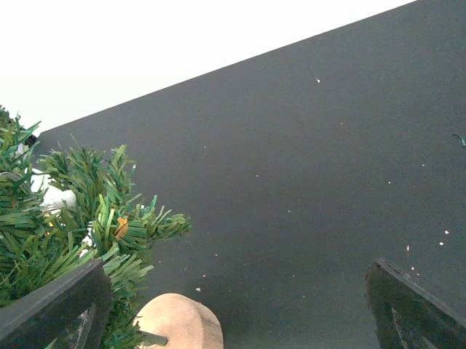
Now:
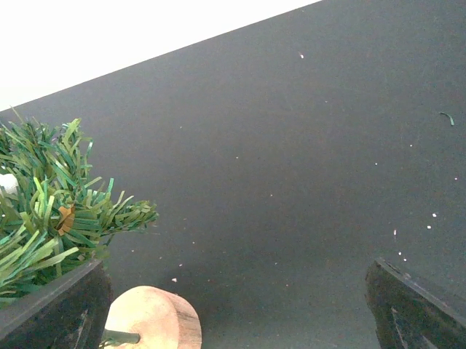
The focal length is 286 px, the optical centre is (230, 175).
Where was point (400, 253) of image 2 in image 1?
[412, 268]
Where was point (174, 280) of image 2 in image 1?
[198, 289]
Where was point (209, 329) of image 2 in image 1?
[230, 336]
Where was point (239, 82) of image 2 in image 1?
[259, 105]
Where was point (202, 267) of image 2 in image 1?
[223, 278]
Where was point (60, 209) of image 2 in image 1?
[118, 219]
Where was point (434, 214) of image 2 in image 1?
[446, 231]
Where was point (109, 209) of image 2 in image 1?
[153, 220]
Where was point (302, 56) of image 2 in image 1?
[318, 80]
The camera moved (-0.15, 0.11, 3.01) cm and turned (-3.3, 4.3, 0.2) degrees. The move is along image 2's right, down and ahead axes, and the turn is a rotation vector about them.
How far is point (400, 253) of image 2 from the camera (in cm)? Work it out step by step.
In image 1: (412, 268)
Lens distortion: small
Corrected for the turn = (412, 268) rotated by (3.3, -4.3, -0.2) degrees = (381, 246)
Disparity in x = 381 - 400 = -19 px
Pixels from centre = 381 - 230 = 151 px
Depth = (focal length · move right - pixels from centre · move ahead) / disparity = (286 · (-0.15) - 151 · 3.01) / (-19) = (-42.9 - 454.51) / (-19) = -497.41 / (-19) = 26.2 cm
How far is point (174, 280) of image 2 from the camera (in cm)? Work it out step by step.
In image 1: (198, 289)
Lens distortion: small
Corrected for the turn = (198, 289) rotated by (3.3, -4.3, -0.2) degrees = (177, 272)
Disparity in y = 272 - 280 = -8 px, too small to triangulate
Estimated depth ≈ 33.5 cm
